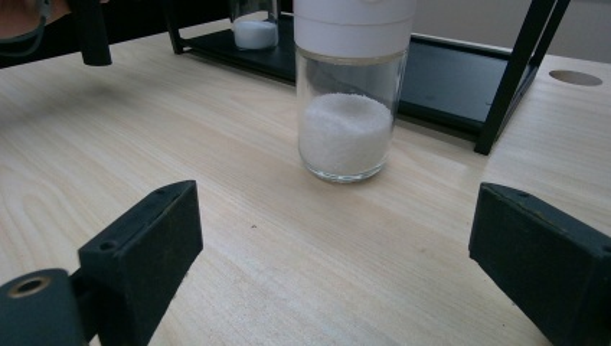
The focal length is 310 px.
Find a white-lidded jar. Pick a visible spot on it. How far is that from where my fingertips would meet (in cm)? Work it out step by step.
Where the fingertips would meet: at (329, 191), depth ≈ 11.2 cm
White-lidded jar: at (353, 32), depth ≈ 13.8 cm
Forward = object depth - fingertip depth = 13.8 - 11.2 = 2.6 cm
Right of the fingertips ≈ 1.3 cm
Down from the fingertips ≈ -6.9 cm
Straight-line distance = √(forward² + right² + down²) = √(2.6² + 1.3² + (-6.9)²) = 7.5 cm
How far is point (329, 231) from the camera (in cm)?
17.0
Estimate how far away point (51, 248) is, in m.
0.16
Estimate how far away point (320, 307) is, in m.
0.14
